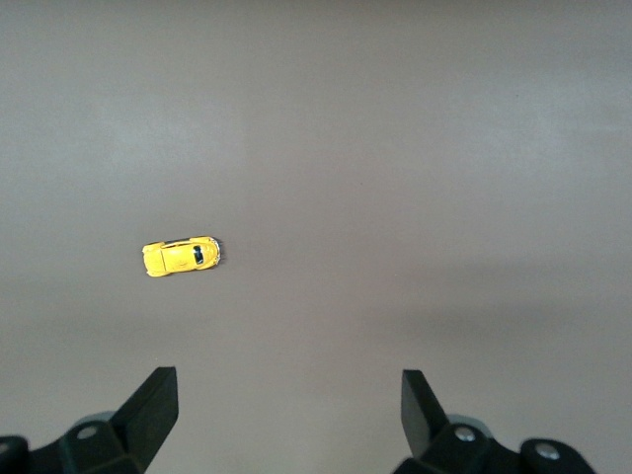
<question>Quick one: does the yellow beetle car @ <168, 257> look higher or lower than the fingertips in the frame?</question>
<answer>The yellow beetle car @ <168, 257> is higher in the frame.</answer>
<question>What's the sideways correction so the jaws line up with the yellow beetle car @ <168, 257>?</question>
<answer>Should be 194 millimeters to the left.</answer>
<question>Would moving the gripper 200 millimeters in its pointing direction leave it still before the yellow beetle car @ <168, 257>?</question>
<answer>yes</answer>
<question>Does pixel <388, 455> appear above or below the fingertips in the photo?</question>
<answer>Pixel <388, 455> appears below the fingertips in the photo.</answer>
